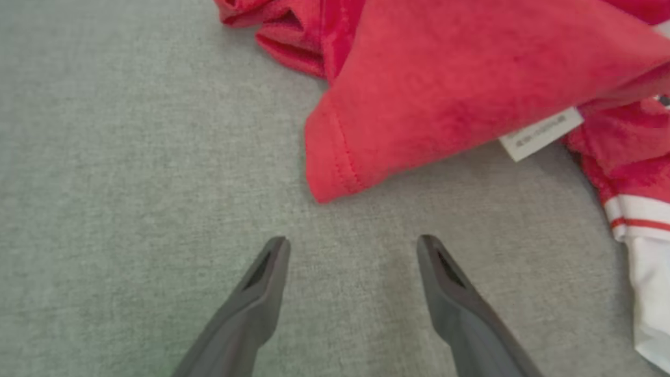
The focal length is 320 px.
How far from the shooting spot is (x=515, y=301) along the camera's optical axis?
113 millimetres

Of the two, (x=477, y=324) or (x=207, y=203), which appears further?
(x=207, y=203)

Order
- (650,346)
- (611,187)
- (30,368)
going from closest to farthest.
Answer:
(30,368)
(650,346)
(611,187)

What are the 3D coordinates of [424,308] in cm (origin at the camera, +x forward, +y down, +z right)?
(10.6, 4.2, 3.1)

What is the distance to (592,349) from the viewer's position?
10.9cm

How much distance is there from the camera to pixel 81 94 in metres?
0.137

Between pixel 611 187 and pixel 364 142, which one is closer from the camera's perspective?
pixel 364 142

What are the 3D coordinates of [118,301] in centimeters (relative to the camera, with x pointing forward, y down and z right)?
(9.4, 3.4, -6.5)

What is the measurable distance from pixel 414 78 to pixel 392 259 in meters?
0.061

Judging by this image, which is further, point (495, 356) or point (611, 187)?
point (611, 187)

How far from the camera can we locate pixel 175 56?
159mm

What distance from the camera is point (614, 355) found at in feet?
0.360

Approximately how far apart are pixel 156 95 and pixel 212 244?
0.250 ft

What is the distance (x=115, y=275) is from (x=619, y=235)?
0.666 ft

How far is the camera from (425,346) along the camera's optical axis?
0.329 feet

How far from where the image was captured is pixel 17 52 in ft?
0.487

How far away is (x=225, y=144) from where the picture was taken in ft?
0.431

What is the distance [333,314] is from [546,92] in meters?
0.092

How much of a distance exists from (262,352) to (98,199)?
3.04 inches

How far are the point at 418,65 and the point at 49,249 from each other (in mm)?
130

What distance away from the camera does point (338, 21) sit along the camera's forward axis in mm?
141

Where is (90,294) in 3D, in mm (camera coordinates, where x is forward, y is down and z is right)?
(94, 32, -74)

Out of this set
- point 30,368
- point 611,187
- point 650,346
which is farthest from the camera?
point 611,187
